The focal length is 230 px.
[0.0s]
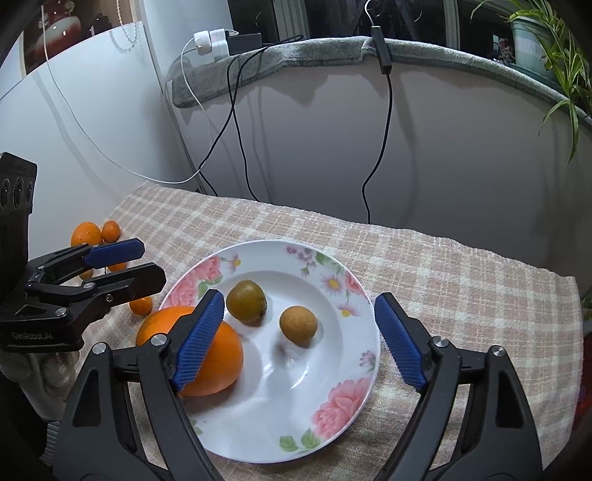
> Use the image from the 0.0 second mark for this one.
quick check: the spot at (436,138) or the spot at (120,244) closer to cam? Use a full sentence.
Of the two, the spot at (436,138) and the spot at (120,244), the one nearest the camera is the spot at (120,244).
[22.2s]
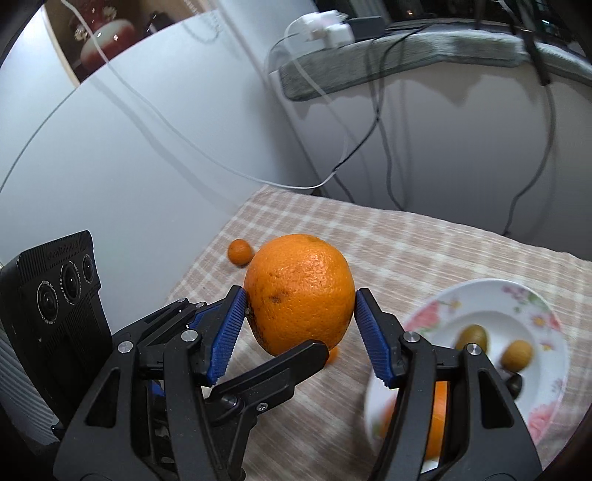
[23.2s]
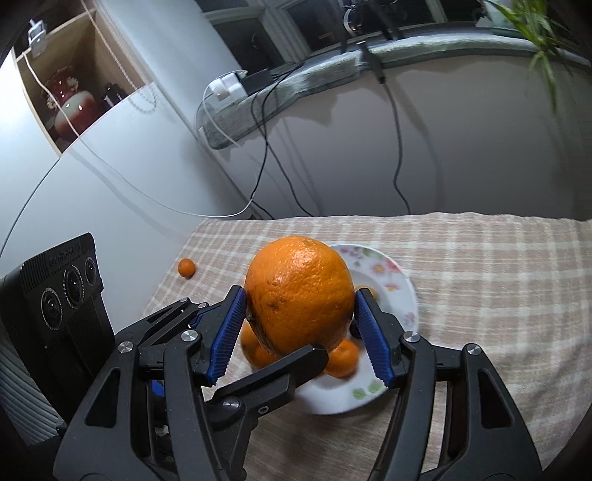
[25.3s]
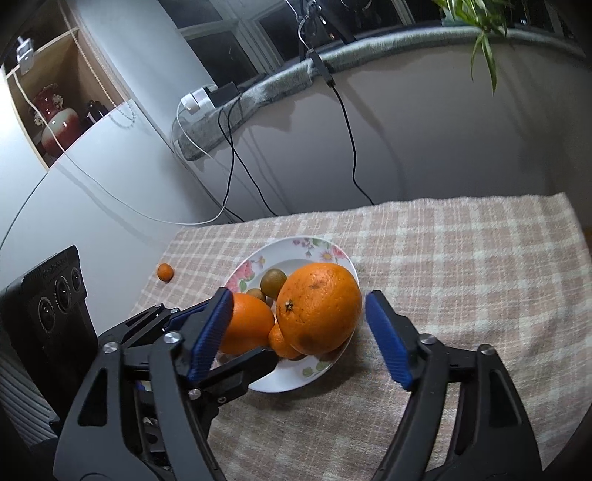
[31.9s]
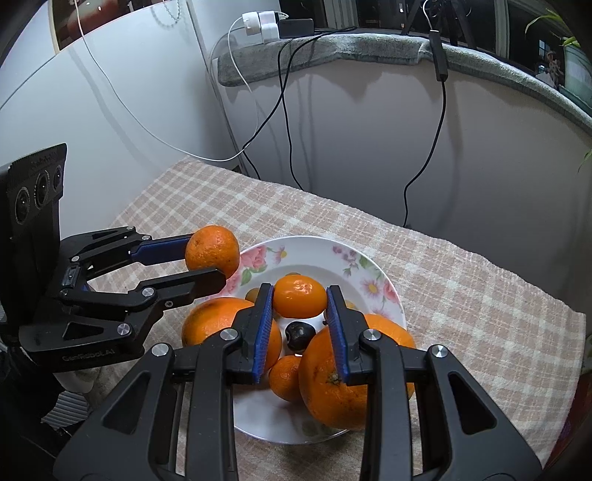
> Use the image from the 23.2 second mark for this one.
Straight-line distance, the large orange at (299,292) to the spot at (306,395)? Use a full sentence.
Measured in 3D, the distance from the large orange at (299,292) to the spot at (306,395) is 5.4 inches.
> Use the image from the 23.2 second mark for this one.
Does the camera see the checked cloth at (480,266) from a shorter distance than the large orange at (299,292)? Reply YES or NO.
NO
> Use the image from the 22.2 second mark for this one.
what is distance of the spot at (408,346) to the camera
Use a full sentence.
Seen from the camera, the spot at (408,346) lies at a depth of 2.7 inches.
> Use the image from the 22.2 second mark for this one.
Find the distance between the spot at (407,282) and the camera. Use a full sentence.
Seen from the camera, the spot at (407,282) lies at a depth of 8.2 inches.
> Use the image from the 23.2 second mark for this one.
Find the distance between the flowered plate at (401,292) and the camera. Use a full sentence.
Along the camera's viewing axis, the flowered plate at (401,292) is 7.4 inches out.
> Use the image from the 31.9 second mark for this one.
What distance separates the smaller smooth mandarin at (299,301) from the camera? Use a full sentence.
The smaller smooth mandarin at (299,301) sits 4.2 inches from the camera.
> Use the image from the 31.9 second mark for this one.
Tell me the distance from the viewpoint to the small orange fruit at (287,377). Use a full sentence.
The distance from the camera to the small orange fruit at (287,377) comes out to 5.3 inches.
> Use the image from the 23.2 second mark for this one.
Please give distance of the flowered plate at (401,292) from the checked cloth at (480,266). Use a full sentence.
The segment joining the flowered plate at (401,292) and the checked cloth at (480,266) has a length of 4.0 inches.
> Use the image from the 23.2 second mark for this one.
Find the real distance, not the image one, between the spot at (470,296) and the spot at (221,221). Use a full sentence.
The spot at (470,296) and the spot at (221,221) are 19.4 inches apart.
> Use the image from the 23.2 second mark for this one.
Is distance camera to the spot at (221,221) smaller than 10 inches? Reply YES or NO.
NO
